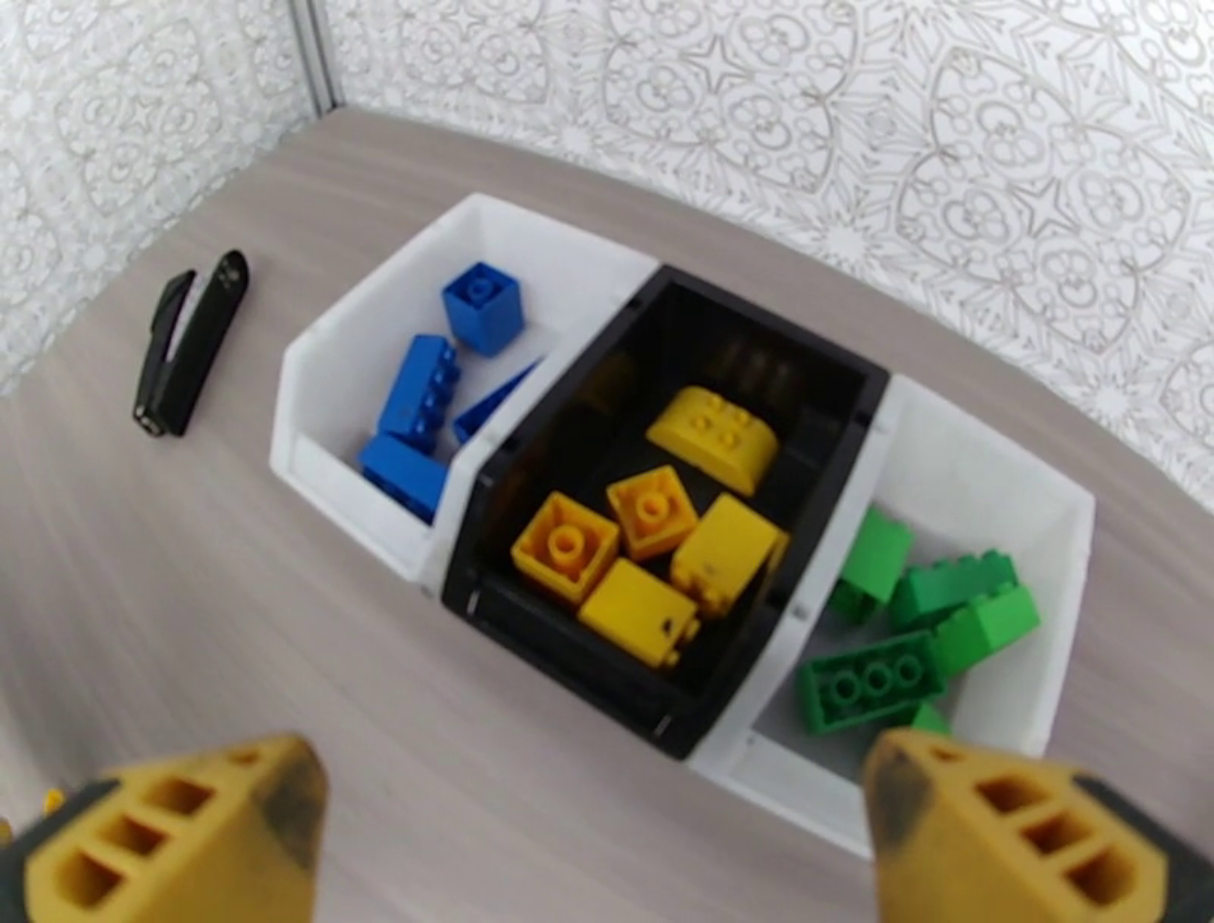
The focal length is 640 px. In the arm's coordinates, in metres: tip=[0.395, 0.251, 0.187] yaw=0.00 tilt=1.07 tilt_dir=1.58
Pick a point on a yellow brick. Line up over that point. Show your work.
Yellow brick: at (635, 611)
Going straight down, the gripper lands at: (616, 818)
Error right in the image ≈ 0.009 m
Error up in the image ≈ 0.083 m
Image right, in the arm's axes = (cos(yaw), sin(yaw)) = (cos(0.00), sin(0.00)) = (1.000, 0.000)
Image up, in the arm's axes = (-sin(yaw), cos(yaw)) = (0.000, 1.000)
Move = error right × image right + error up × image up = 0.009 × (1.000, 0.000) + 0.083 × (0.000, 1.000) = (0.009, 0.083) m
New position = tip + move = (0.395, 0.251) + (0.009, 0.083) = (0.404, 0.334) m
Distance to move = √(0.009² + 0.083²) = 0.083 m
Lined up to begin with (within 0.02 m)? 0.083 ≥ 0.02, so no
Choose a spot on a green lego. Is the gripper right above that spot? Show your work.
Green lego: at (844, 689)
Going straight down, the gripper lands at: (616, 818)
Error right in the image ≈ 0.099 m
Error up in the image ≈ 0.048 m
Image right, in the arm's axes = (cos(yaw), sin(yaw)) = (cos(0.00), sin(0.00)) = (1.000, 0.000)
Image up, in the arm's axes = (-sin(yaw), cos(yaw)) = (0.000, 1.000)
Move = error right × image right + error up × image up = 0.099 × (1.000, 0.000) + 0.048 × (0.000, 1.000) = (0.099, 0.048) m
New position = tip + move = (0.395, 0.251) + (0.099, 0.048) = (0.494, 0.299) m
Distance to move = √(0.099² + 0.048²) = 0.110 m
Lined up (within 0.02 m)? 0.110 ≥ 0.02, so no
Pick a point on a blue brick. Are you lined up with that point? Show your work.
Blue brick: at (483, 302)
Going straight down, the gripper lands at: (616, 818)
Error right in the image ≈ -0.069 m
Error up in the image ≈ 0.254 m
Image right, in the arm's axes = (cos(yaw), sin(yaw)) = (cos(0.00), sin(0.00)) = (1.000, 0.000)
Image up, in the arm's axes = (-sin(yaw), cos(yaw)) = (0.000, 1.000)
Move = error right × image right + error up × image up = -0.069 × (1.000, 0.000) + 0.254 × (0.000, 1.000) = (-0.069, 0.254) m
New position = tip + move = (0.395, 0.251) + (-0.069, 0.254) = (0.326, 0.505) m
Distance to move = √((-0.069)² + 0.254²) = 0.263 m
Lined up (within 0.02 m)? 0.263 ≥ 0.02, so no
